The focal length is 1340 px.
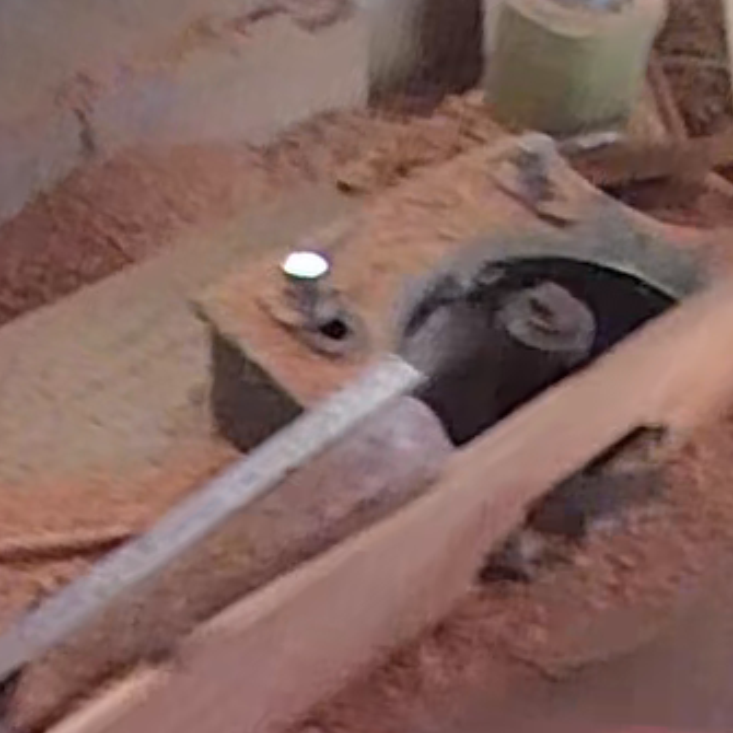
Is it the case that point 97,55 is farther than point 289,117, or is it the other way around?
point 289,117

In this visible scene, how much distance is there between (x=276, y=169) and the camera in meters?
1.647

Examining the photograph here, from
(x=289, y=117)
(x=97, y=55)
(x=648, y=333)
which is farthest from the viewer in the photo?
(x=289, y=117)

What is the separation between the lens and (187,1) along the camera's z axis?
1508 millimetres

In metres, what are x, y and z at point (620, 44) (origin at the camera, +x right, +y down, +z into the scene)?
(0.178, -0.225, 0.928)

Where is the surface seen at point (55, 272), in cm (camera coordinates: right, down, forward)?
(-36.5, -11.1, 155.4)

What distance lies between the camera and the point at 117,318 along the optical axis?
0.897 m

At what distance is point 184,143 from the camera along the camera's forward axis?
159.7 centimetres

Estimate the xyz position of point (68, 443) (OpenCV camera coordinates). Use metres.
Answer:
(-0.180, 0.046, 0.806)

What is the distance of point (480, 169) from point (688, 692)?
0.311 m

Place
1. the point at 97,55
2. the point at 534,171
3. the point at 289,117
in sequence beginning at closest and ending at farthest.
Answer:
1. the point at 534,171
2. the point at 97,55
3. the point at 289,117

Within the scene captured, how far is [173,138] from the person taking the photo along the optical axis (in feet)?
5.188

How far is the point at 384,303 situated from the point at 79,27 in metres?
0.854

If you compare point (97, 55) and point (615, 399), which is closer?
point (615, 399)

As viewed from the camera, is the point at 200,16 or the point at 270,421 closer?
the point at 270,421

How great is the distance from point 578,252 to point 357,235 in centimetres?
12.7

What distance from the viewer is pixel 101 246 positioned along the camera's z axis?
61.22 inches

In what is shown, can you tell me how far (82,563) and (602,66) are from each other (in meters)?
0.498

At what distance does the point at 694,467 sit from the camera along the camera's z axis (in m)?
0.805

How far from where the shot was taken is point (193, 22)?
153.2cm

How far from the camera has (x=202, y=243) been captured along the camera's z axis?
929 mm

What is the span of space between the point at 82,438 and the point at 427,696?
263mm

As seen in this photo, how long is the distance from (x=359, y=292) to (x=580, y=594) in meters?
0.204
